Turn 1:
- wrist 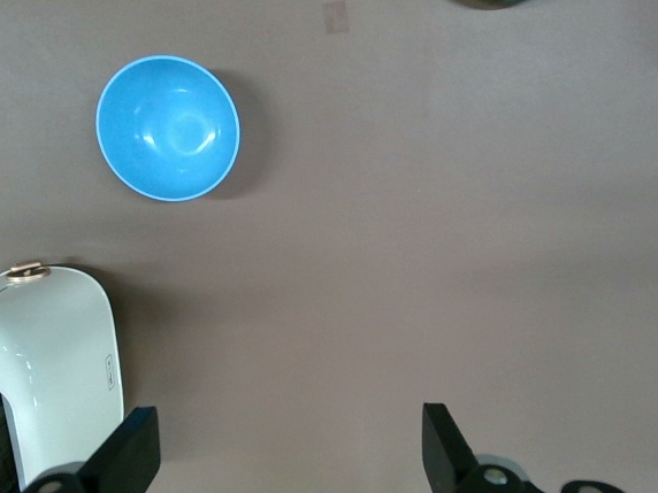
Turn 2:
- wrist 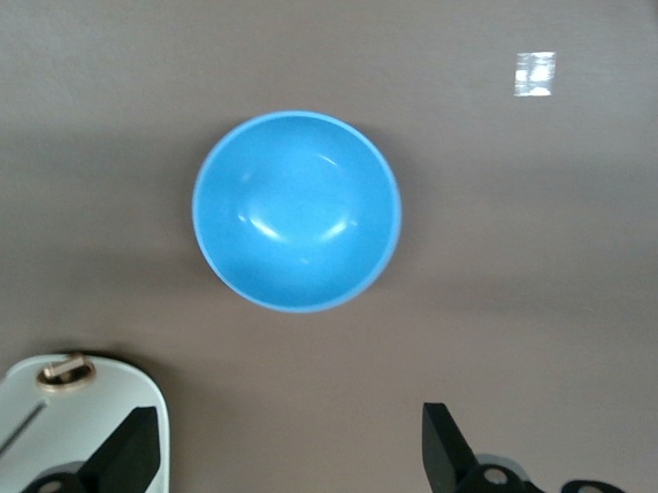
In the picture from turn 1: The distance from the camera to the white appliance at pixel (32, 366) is 37 centimeters.
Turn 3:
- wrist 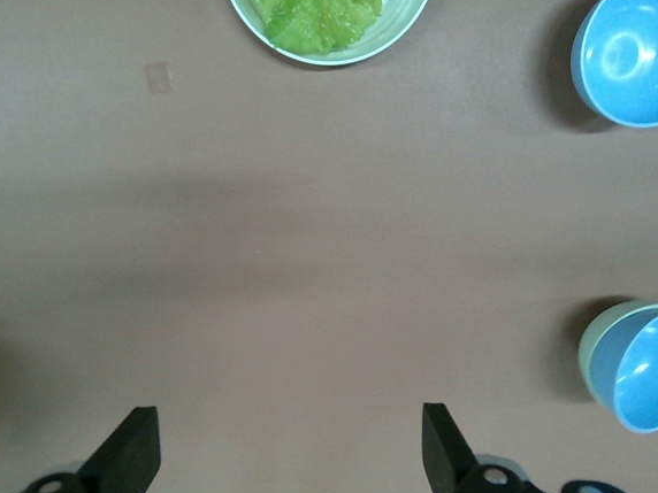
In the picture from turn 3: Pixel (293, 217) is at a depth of 48 centimeters.
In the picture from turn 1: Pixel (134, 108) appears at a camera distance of 44 centimeters.
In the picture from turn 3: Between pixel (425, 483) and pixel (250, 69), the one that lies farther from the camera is pixel (425, 483).
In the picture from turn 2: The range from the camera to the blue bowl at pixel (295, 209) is 33 centimeters.
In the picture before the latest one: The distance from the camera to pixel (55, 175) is 33 centimeters.
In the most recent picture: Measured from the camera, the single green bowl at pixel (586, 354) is 49 centimeters away.
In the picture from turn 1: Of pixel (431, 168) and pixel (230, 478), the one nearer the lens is pixel (431, 168).
